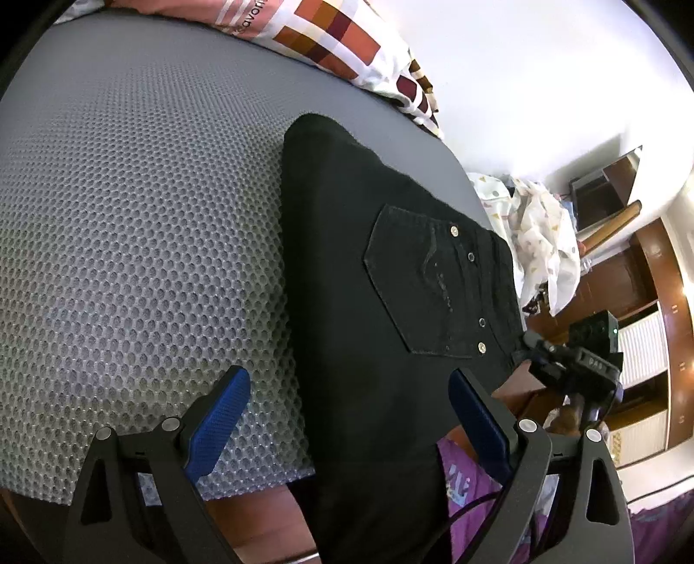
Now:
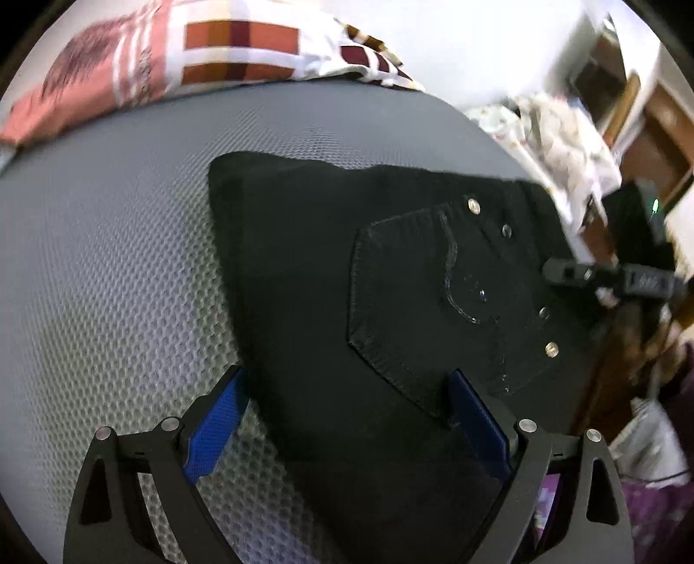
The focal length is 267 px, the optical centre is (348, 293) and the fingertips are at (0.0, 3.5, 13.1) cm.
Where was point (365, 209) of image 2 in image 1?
[391, 195]
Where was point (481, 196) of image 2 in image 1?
[461, 228]
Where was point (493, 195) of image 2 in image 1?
[470, 231]
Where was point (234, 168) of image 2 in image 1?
[323, 126]
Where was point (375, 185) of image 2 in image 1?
[402, 184]
